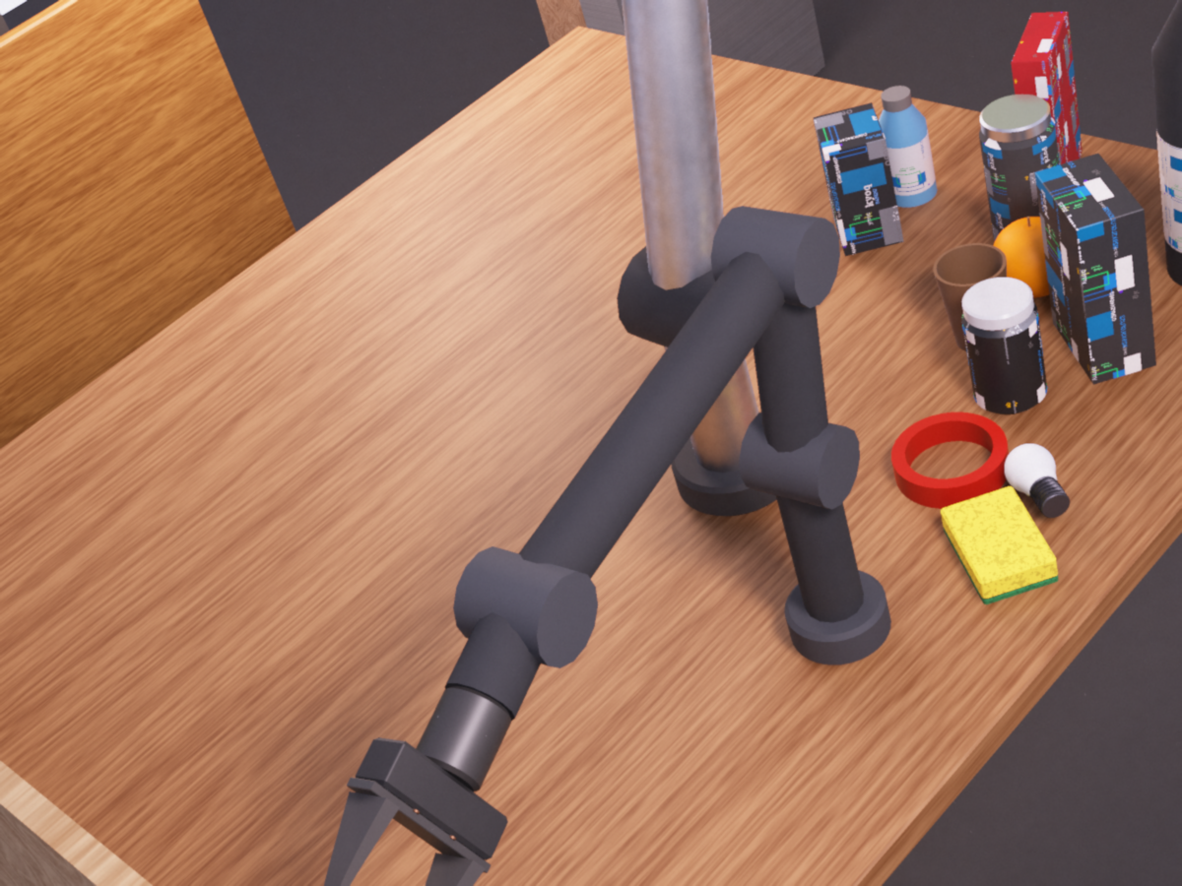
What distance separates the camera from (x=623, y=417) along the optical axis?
1219mm

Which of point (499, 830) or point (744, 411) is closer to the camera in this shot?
point (499, 830)

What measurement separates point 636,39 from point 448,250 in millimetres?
721

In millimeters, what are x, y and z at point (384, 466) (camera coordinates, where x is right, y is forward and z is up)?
(-204, 1828, -23)

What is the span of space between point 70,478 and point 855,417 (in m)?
0.834

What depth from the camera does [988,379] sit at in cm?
162.6

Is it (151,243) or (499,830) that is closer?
(499,830)

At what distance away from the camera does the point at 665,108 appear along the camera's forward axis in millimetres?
1438

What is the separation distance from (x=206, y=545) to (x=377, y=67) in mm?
3087

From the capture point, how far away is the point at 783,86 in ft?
7.217

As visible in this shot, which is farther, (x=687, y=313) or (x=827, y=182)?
(x=827, y=182)

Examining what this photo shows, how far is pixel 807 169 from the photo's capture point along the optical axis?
204.6 cm

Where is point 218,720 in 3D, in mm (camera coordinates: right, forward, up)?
(-325, 1610, -242)

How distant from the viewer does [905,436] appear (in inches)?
64.09

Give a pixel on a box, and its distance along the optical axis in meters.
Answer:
(1097, 267), 1.576 meters

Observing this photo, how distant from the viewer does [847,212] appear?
6.127 ft

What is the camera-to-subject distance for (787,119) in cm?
213.9

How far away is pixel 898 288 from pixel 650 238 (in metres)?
0.415
